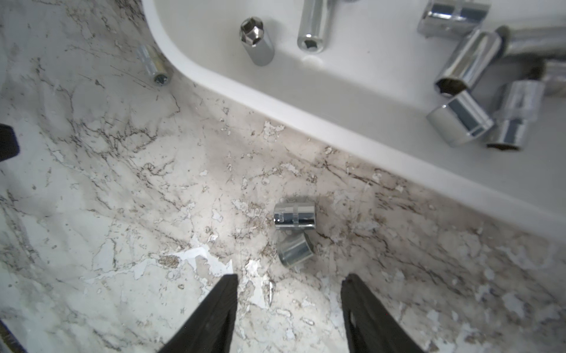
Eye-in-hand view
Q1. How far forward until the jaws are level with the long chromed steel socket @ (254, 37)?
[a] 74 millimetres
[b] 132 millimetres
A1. a

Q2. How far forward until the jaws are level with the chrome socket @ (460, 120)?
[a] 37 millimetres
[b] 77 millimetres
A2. a

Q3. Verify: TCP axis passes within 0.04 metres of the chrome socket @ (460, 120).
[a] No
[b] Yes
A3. a

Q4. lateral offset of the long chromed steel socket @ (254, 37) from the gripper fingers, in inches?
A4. left: 0.7 inches

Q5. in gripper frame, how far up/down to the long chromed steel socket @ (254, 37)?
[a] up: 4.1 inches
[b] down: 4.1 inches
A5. a

